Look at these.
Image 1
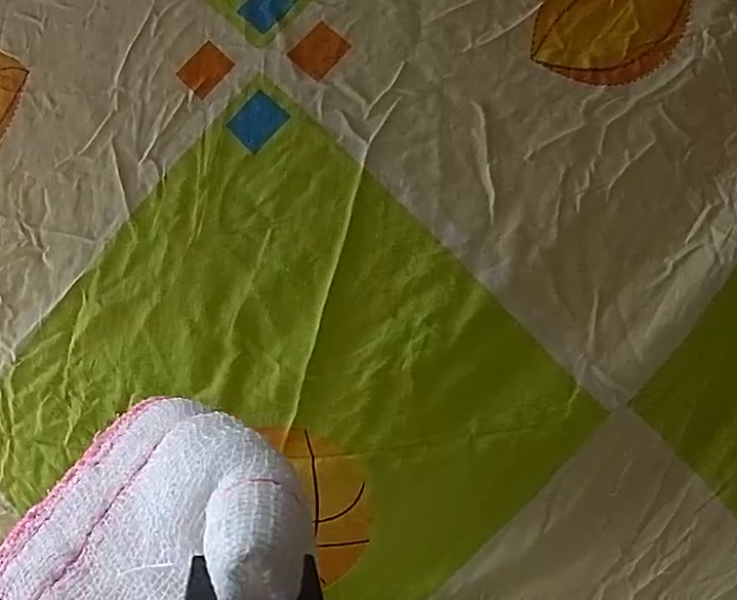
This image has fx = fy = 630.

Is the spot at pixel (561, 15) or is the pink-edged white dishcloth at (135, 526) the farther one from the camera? The spot at pixel (561, 15)
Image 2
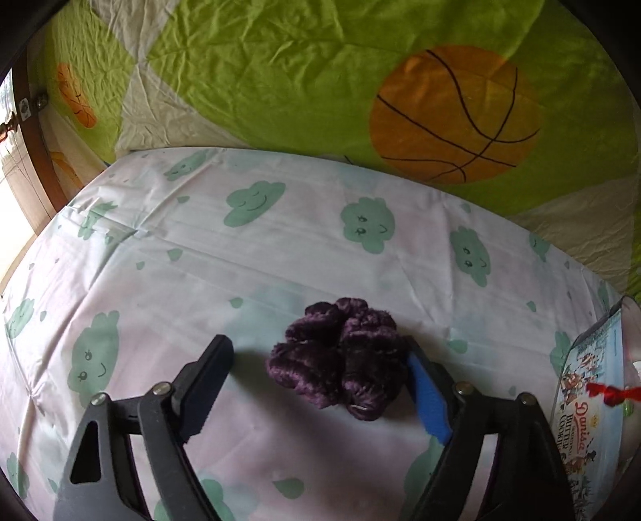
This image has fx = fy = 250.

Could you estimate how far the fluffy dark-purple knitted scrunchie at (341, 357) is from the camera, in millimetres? Roughly 92 millimetres
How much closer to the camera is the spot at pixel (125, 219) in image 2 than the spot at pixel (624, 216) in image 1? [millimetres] 244 millimetres
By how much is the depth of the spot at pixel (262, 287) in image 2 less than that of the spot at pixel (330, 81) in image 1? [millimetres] 308 millimetres
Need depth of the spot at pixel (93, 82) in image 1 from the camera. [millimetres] Roughly 484 millimetres
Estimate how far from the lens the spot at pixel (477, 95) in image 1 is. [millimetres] Roughly 439 millimetres
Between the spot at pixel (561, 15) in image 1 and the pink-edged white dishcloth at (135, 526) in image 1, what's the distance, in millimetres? Roughly 454 millimetres
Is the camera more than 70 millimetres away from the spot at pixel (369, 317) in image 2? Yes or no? Yes
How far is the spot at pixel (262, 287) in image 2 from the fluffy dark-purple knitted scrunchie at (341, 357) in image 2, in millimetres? Roughly 72 millimetres
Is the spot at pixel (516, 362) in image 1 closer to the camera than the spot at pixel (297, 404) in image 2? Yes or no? No
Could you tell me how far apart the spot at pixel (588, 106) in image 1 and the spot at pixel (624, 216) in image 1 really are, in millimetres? Roughly 83 millimetres
